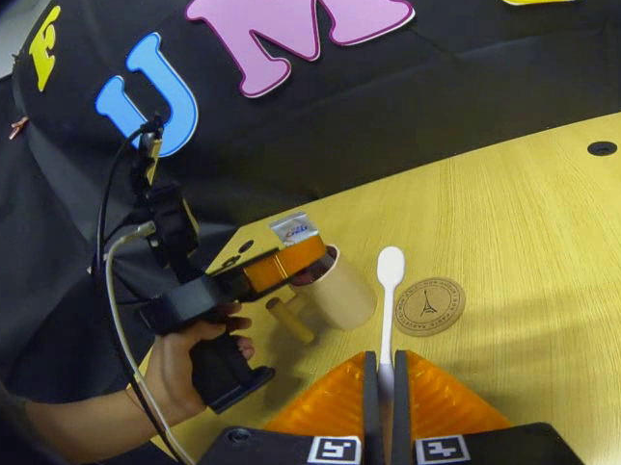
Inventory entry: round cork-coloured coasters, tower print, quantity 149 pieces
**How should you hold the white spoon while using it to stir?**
Grip it firmly by the handle and keep the rounded end pointing down into the drink.

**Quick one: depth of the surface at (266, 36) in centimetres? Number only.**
44

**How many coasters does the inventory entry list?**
149 pieces

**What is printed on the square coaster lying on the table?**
The coaster is round; it shows a tower.

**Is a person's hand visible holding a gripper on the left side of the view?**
Yes, a hand on the left is holding a black gripper with orange fingers.

